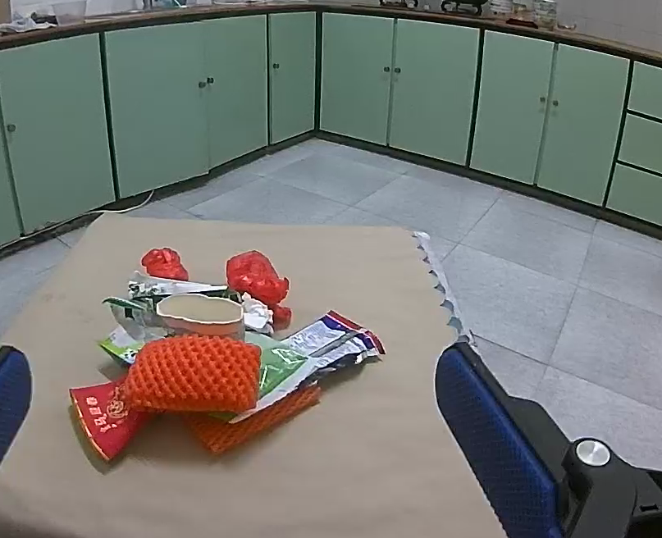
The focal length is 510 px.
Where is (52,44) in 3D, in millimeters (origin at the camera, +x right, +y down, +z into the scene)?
(-906, -735, 1350)

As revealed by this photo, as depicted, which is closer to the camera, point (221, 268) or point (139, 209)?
point (221, 268)

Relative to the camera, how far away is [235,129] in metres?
2.245

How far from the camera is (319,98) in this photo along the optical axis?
267.6 centimetres

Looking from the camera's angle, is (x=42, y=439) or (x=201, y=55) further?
(x=201, y=55)

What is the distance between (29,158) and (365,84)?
1.699 m

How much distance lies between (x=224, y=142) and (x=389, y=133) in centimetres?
87.0

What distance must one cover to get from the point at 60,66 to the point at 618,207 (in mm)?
2347

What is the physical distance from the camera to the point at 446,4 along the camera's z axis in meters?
2.282

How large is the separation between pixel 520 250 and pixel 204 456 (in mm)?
1650

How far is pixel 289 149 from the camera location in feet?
8.631

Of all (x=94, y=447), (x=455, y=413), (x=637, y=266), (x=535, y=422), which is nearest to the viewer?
(x=535, y=422)

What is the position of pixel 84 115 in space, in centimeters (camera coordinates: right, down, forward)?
(-86.6, -54.0, 156.8)

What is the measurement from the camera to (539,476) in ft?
0.285

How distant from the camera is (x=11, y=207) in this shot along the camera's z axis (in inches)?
57.39

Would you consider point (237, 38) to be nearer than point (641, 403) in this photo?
No

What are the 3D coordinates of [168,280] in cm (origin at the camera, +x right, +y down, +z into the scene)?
(-19.4, 1.5, 58.2)

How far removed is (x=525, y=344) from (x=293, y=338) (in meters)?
1.025

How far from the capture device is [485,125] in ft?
7.293

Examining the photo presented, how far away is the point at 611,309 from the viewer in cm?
151.5

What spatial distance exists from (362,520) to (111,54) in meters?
1.730

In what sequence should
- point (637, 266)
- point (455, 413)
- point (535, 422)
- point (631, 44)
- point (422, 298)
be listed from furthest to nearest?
point (631, 44) → point (637, 266) → point (422, 298) → point (455, 413) → point (535, 422)

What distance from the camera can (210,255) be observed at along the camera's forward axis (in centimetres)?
71.9
